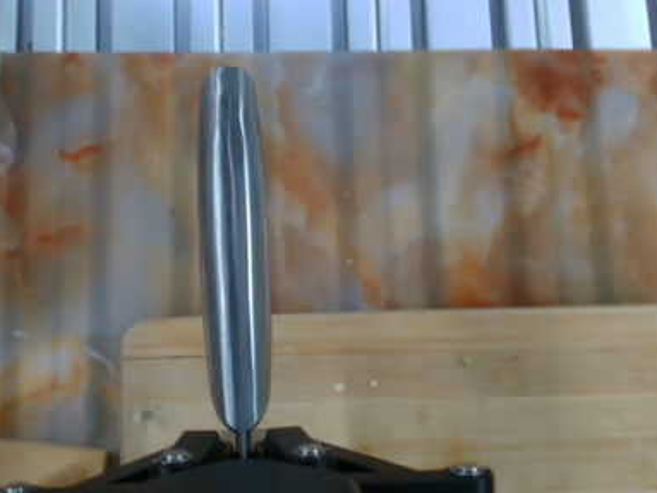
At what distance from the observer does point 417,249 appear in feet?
1.255

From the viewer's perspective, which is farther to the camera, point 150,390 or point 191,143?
point 191,143

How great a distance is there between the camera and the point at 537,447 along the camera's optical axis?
1.162ft

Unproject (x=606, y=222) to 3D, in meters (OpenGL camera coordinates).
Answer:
(0.134, 0.012, -0.393)

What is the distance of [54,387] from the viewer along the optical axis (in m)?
0.356

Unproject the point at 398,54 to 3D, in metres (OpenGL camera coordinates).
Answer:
(0.035, 0.097, -0.398)

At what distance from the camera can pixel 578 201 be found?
394 mm

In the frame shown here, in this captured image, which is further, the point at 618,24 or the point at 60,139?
the point at 618,24

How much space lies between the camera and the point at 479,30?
1.328 ft

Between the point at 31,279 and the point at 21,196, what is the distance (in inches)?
1.62

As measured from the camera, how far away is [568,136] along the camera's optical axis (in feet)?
1.308

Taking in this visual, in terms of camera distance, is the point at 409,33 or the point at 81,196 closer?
the point at 81,196

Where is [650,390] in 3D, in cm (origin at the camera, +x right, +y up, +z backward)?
(14.2, -6.4, -36.3)

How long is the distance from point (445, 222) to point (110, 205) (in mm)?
164

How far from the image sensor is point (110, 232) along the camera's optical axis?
14.54 inches

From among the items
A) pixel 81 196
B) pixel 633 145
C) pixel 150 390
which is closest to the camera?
pixel 150 390

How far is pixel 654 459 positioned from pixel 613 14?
218 millimetres

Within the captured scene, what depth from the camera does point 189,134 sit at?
381 mm

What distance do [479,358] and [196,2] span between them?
0.224m

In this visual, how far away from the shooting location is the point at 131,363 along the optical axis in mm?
344

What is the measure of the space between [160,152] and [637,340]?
0.783 feet

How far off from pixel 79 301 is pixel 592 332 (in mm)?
238

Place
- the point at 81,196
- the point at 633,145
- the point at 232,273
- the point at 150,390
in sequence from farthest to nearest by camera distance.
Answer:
the point at 633,145 > the point at 81,196 > the point at 150,390 > the point at 232,273
